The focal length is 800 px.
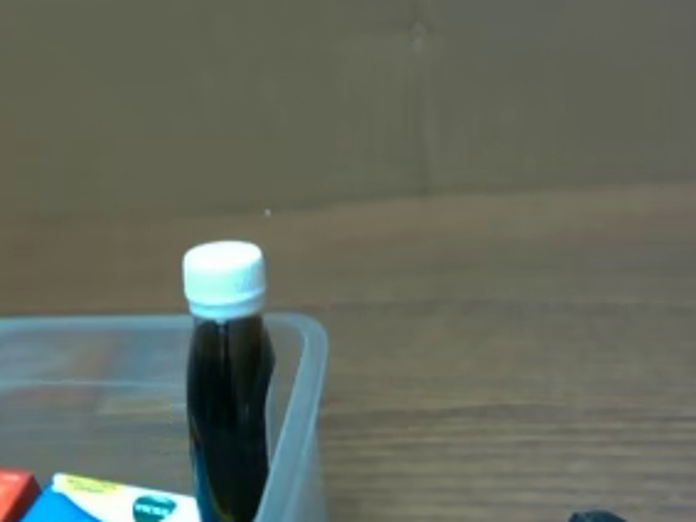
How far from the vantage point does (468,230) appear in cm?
59.3

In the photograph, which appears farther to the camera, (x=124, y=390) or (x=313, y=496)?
(x=124, y=390)

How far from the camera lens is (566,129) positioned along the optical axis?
61.1 cm

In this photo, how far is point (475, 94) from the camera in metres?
0.606

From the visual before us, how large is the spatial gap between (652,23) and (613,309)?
203 mm

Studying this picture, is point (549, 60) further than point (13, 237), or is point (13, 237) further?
point (13, 237)

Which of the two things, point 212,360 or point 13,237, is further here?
point 13,237

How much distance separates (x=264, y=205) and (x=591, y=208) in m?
0.245

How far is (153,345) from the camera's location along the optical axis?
0.338 m

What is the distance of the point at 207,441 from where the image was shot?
29.4 cm

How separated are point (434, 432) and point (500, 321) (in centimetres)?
10.4

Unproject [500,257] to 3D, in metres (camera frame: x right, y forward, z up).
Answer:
(0.094, 0.553, 0.002)

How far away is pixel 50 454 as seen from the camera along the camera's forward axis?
0.394 meters

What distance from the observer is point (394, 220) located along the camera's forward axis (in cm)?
62.0

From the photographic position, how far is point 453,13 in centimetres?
58.0

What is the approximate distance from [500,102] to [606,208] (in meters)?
0.102

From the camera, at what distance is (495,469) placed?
1.259 ft

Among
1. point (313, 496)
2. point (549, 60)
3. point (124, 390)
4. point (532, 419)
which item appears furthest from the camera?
point (549, 60)

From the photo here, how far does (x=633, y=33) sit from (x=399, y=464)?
1.124ft

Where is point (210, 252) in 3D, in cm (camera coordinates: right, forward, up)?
(-5.2, 29.5, 0.3)

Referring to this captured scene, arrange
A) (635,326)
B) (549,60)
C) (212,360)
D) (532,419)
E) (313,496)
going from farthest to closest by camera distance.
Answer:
1. (549,60)
2. (635,326)
3. (532,419)
4. (313,496)
5. (212,360)

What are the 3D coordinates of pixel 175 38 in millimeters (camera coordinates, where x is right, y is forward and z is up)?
(-134, 611, 174)

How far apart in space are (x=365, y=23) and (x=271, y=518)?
1.429ft
